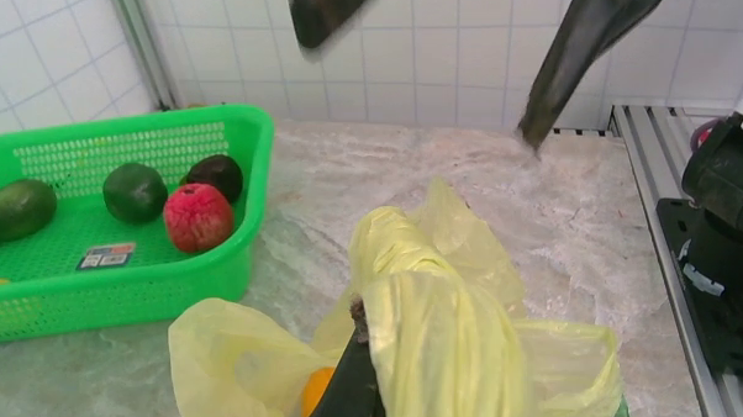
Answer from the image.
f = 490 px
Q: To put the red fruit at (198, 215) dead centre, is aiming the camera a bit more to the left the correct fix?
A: yes
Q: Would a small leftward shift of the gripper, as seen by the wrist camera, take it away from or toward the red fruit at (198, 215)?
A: toward
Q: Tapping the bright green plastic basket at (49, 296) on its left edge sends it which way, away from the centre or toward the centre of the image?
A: toward the centre
